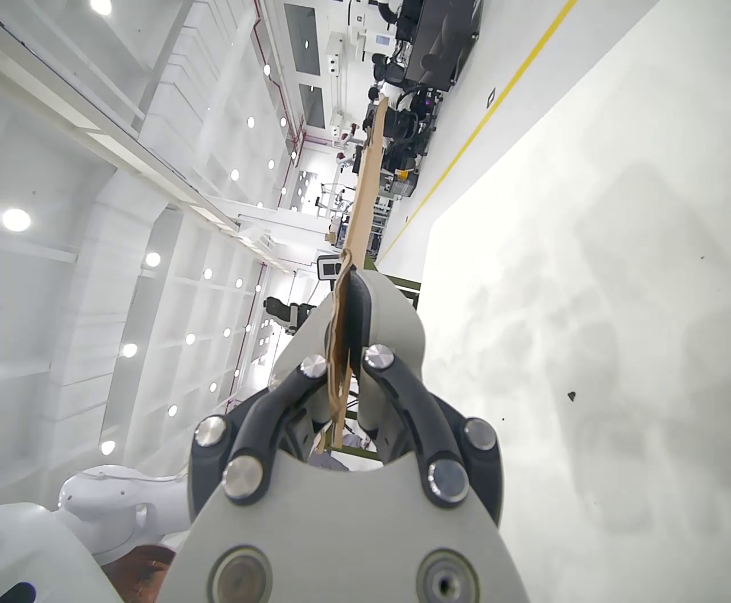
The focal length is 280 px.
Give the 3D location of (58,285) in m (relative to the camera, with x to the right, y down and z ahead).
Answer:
(-3.800, -0.073, 3.225)

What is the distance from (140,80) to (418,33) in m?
3.710

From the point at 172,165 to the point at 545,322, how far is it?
522.4 cm

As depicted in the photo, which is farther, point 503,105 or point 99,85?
point 99,85

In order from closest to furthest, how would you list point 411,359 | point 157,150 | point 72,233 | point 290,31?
point 411,359 → point 72,233 → point 157,150 → point 290,31

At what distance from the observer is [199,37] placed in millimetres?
3866

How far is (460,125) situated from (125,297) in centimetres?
516.0

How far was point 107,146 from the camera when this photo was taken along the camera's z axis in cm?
313.8

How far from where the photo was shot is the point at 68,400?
3439 mm

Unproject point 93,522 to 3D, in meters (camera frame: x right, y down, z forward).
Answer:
(-0.383, 0.338, 0.349)

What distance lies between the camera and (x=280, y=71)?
6154 millimetres

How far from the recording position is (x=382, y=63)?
9.092 feet

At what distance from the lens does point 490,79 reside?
80.06 inches

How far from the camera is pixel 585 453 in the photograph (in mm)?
191

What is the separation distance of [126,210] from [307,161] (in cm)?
444.5

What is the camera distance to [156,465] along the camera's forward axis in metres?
4.710

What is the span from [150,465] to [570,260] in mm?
6623

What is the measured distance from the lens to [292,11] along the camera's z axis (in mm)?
5128

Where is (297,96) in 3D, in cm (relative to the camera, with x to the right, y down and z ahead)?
(-150.9, -506.5, 683.4)

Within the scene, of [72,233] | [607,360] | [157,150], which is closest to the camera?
[607,360]

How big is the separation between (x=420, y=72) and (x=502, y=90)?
1.209 meters

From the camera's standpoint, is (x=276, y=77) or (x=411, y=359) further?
(x=276, y=77)

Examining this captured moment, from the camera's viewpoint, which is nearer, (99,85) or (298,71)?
(99,85)
